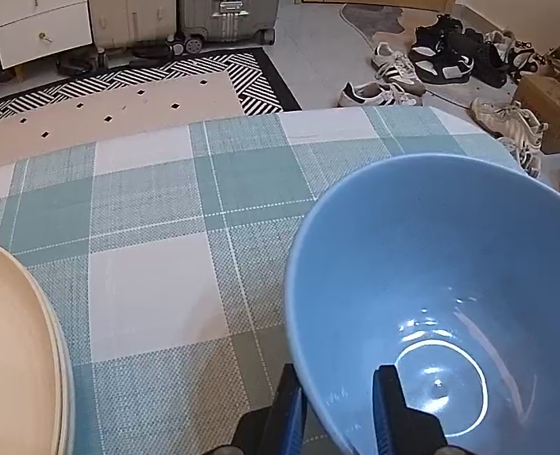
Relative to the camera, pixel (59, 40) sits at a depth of 60 inches.
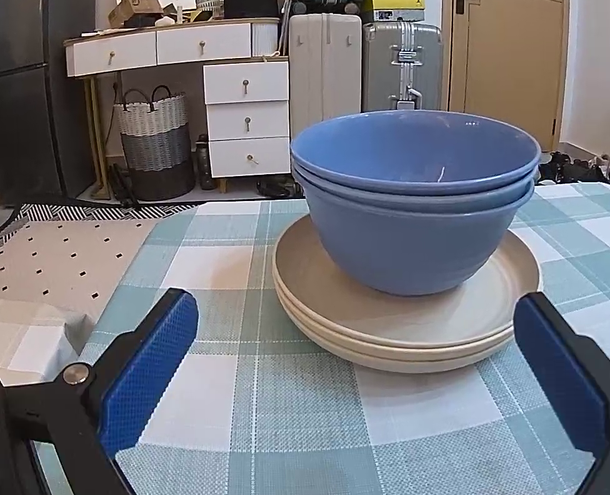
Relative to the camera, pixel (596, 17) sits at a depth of 76 inches.
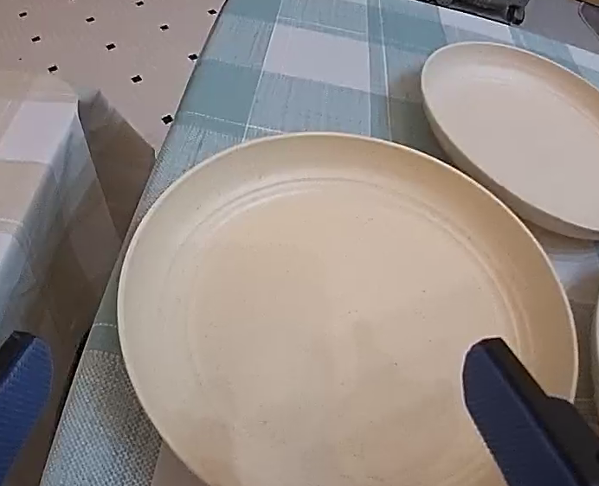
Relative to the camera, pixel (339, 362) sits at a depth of 10 inches.
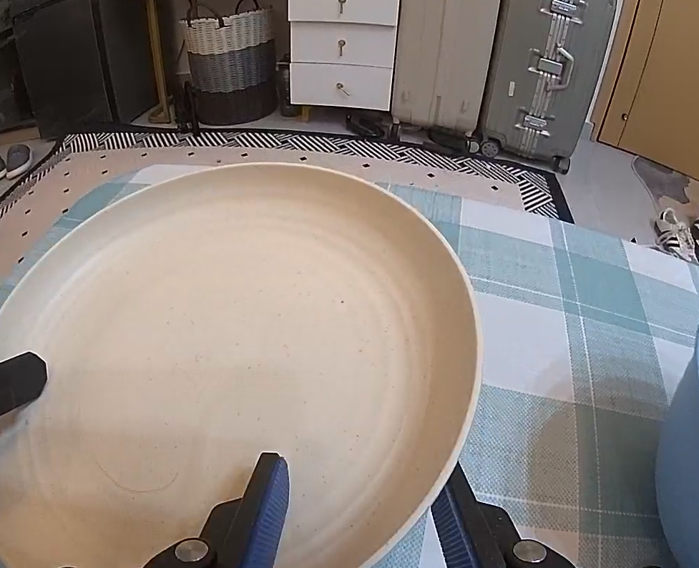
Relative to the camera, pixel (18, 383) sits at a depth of 5 inches.
